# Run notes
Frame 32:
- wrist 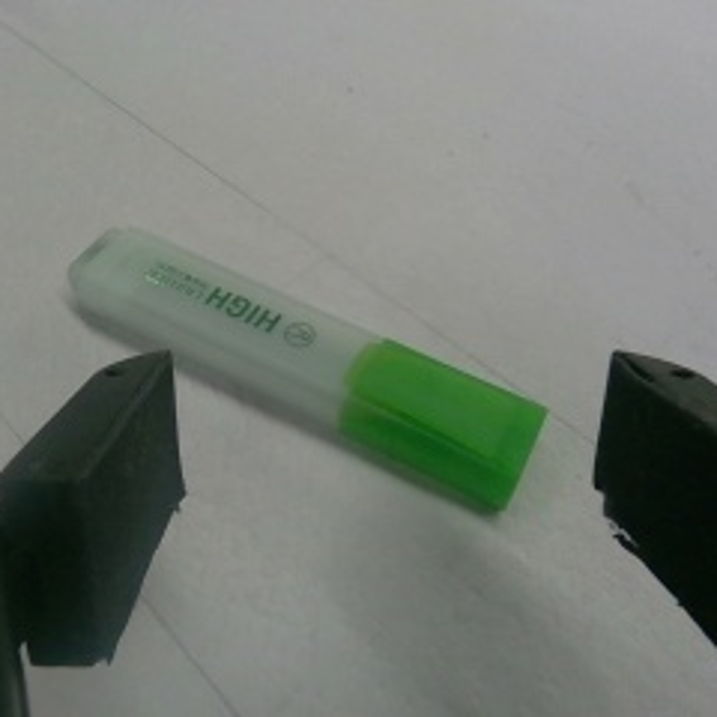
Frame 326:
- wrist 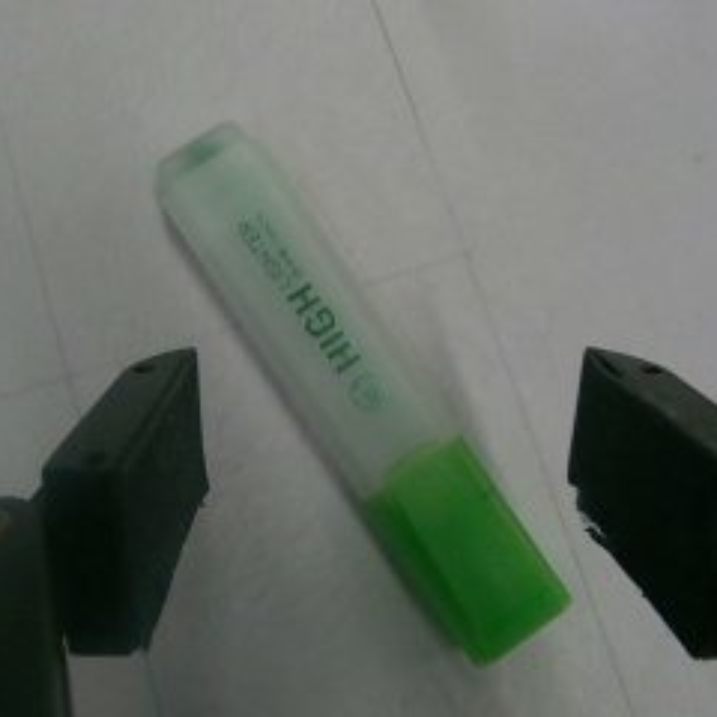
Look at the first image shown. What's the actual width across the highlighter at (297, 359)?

2.5 centimeters

